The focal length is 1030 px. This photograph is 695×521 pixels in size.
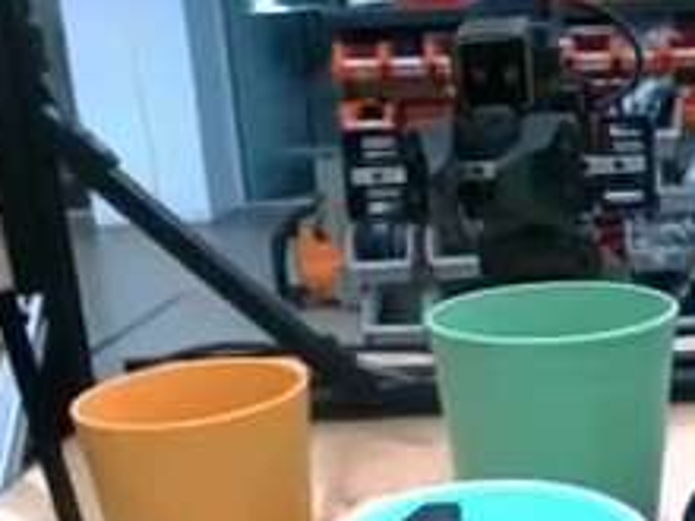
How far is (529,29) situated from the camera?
0.598 m

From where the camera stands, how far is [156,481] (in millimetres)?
340

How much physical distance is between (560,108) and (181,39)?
533.7cm

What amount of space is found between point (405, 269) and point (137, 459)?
2.037 m

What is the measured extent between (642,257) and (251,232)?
11.562 feet

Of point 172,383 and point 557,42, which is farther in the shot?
point 557,42

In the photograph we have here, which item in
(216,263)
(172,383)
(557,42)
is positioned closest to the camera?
(172,383)

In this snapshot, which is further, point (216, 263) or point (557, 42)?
point (216, 263)

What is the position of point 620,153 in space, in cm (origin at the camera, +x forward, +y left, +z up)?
(57.7, -15.7, 6.2)

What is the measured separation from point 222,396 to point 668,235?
1996 millimetres

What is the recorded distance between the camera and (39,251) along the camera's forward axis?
79.0cm

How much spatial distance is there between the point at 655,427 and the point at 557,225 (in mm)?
248

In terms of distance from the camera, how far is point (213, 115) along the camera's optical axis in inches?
228.84

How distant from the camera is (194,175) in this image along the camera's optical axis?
5779mm

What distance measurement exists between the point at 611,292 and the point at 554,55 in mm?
266

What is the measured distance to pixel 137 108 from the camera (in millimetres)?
5767

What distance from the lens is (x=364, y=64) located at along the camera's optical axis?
2.356m

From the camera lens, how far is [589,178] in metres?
0.570

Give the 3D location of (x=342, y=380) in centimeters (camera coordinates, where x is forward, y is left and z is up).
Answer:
(76.8, 0.1, -9.0)

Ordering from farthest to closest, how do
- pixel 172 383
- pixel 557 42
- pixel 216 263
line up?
1. pixel 216 263
2. pixel 557 42
3. pixel 172 383

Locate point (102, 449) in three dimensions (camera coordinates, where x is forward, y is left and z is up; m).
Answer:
(0.346, 0.077, -0.062)

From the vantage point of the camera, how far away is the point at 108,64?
18.919 feet
